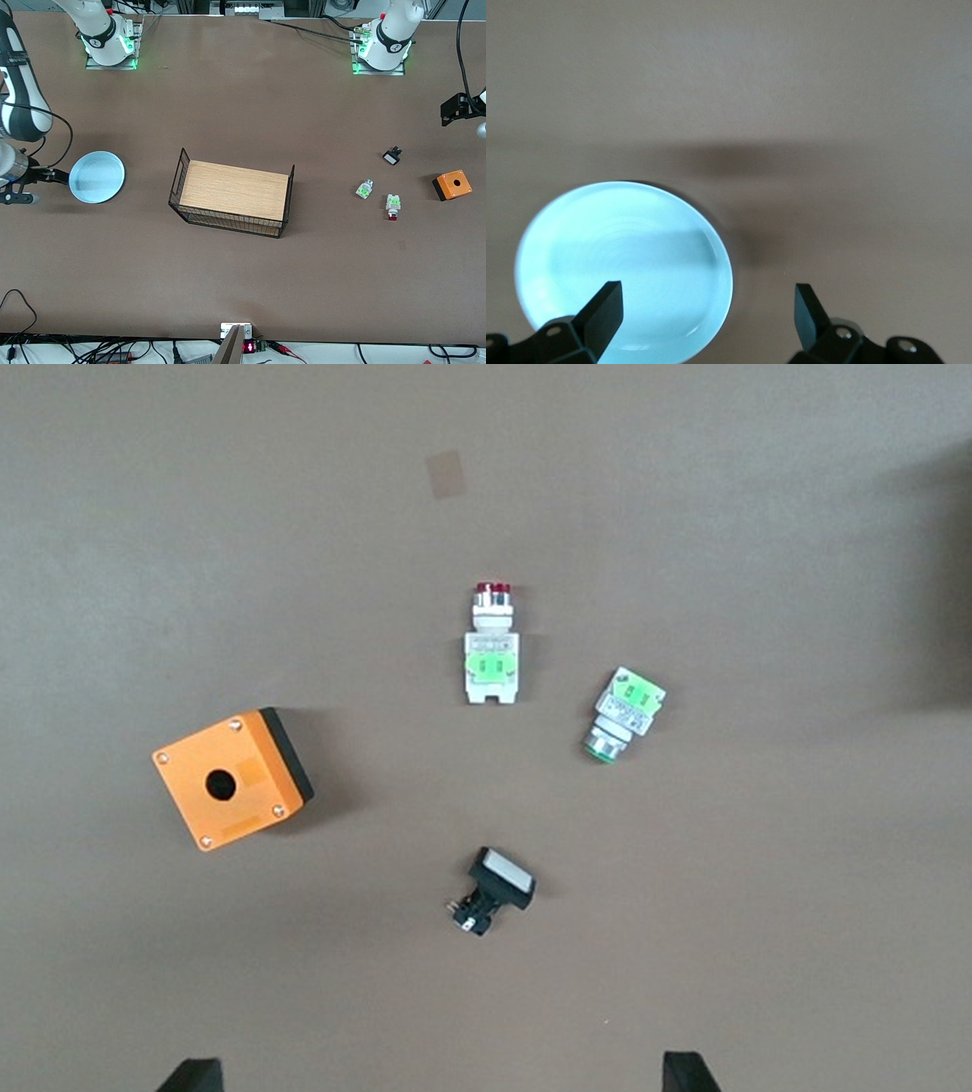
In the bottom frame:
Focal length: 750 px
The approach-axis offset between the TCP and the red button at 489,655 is 0.362 m.
